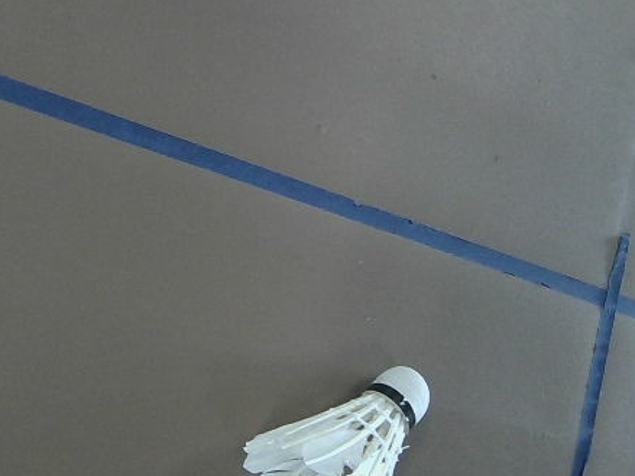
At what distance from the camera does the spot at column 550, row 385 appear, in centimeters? About 38.0 centimeters
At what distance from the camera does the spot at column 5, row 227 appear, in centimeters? About 27.4 centimeters
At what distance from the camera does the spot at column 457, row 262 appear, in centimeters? About 36.3 centimeters
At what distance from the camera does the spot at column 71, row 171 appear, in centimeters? About 28.6 centimeters
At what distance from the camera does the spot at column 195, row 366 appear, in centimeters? About 30.3 centimeters
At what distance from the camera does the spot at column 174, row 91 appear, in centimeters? About 30.7 centimeters
